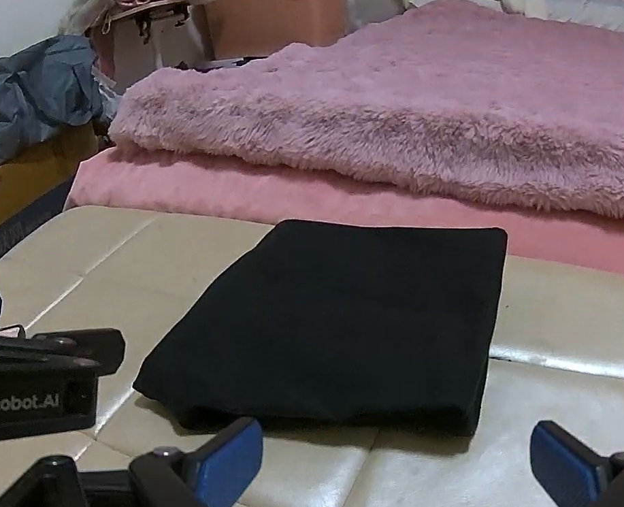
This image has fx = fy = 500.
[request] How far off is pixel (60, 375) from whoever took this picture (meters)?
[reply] 0.121
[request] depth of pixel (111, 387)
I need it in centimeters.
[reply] 38.7
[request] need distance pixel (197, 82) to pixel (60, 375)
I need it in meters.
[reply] 0.651
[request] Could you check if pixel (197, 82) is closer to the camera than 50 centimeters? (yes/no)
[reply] no
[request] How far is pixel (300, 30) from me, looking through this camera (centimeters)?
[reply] 186.1
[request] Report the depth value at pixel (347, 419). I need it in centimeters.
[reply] 30.4
